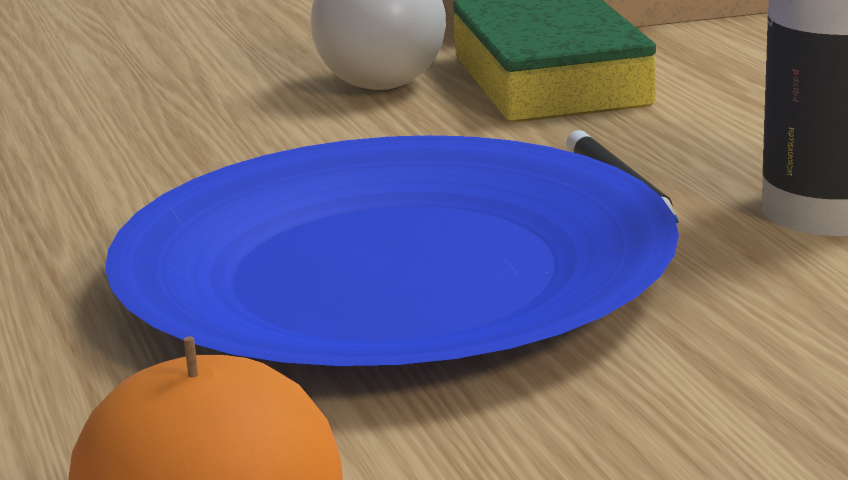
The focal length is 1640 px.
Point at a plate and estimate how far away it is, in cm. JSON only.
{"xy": [392, 250], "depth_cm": 62.5}
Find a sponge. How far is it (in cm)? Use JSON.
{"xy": [554, 57], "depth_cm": 75.3}
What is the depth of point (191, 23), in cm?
94.8
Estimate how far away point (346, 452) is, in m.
0.498
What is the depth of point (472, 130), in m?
0.756
